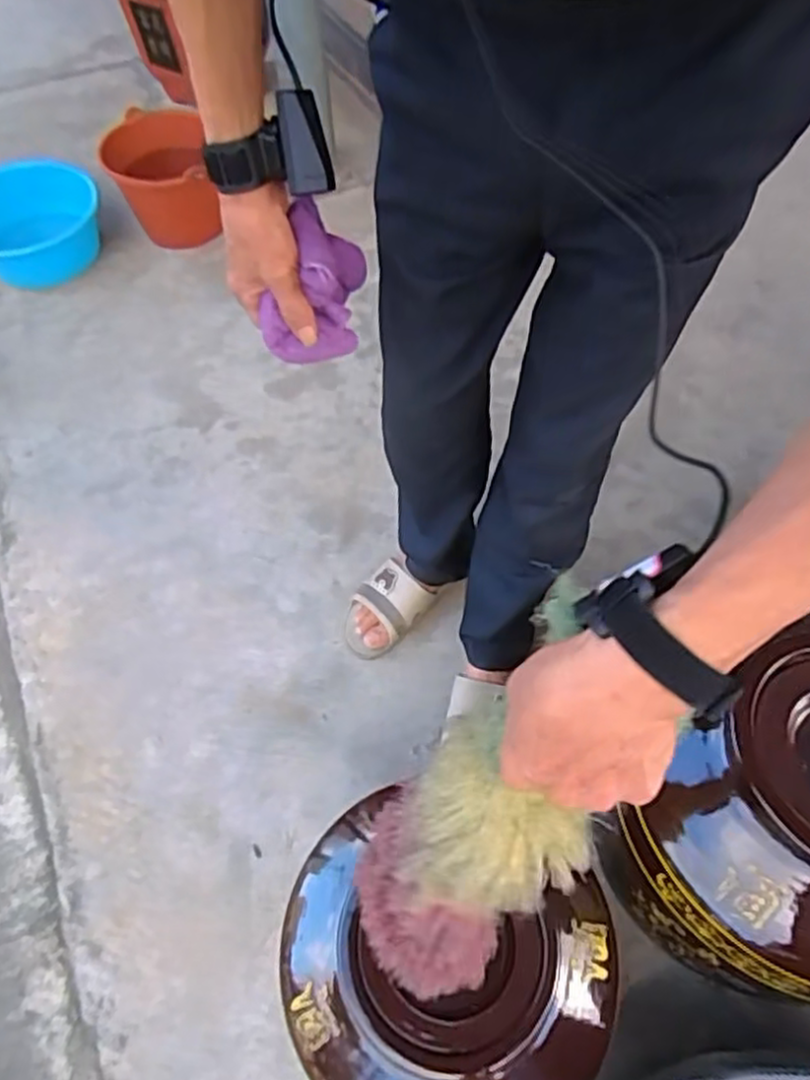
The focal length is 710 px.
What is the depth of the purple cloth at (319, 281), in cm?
62.3
